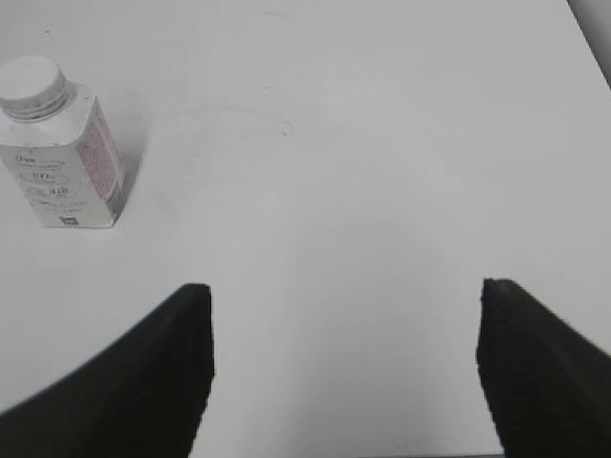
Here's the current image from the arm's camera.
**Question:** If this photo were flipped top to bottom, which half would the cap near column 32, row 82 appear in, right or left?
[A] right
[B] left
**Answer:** B

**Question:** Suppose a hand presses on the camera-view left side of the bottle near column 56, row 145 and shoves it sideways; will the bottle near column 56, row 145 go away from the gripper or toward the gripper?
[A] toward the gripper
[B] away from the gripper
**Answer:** A

